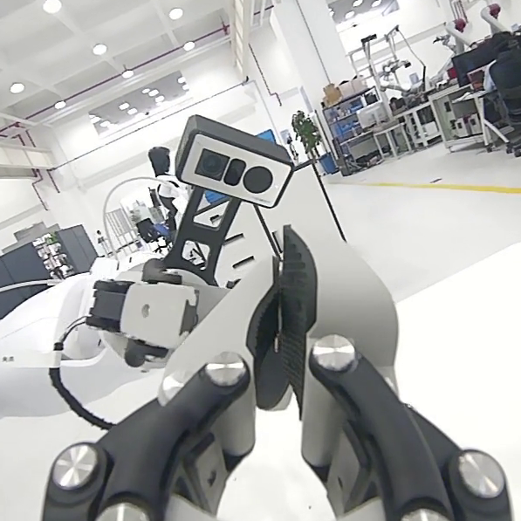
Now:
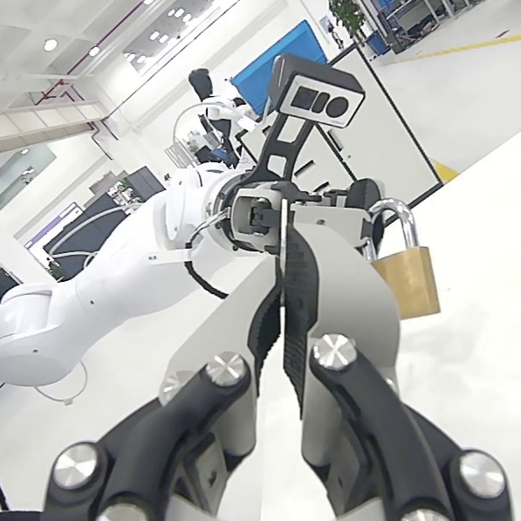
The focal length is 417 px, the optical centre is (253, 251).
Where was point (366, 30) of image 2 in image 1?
[321, 150]
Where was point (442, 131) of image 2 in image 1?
[375, 254]
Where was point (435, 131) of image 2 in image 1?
[368, 253]
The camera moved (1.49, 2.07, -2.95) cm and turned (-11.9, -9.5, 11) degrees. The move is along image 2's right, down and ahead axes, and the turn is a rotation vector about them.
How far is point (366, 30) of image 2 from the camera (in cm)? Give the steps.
In image 1: (321, 150)
Lens distortion: small
Corrected for the turn = (321, 150) rotated by (11.9, 9.5, -11) degrees = (371, 26)
Shift in x = 371 − 366 = 5 px, too small to triangulate
Depth ≈ 581.3 cm
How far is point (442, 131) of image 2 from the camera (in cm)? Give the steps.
In image 1: (375, 254)
Lens distortion: small
Corrected for the turn = (375, 254) rotated by (11.9, 9.5, -11) degrees = (448, 131)
Shift in x = 448 − 442 = 6 px, too small to triangulate
Depth ≈ 287.4 cm
